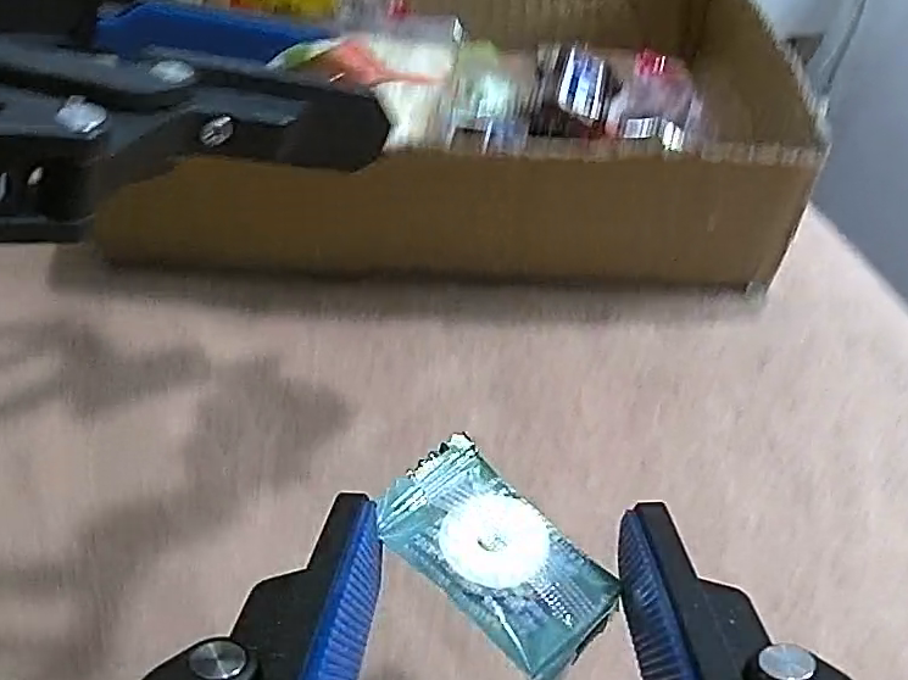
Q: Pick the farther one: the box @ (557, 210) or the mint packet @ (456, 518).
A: the box
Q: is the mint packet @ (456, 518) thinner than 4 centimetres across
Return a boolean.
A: true
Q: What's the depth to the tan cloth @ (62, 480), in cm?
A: approx. 19.9 centimetres
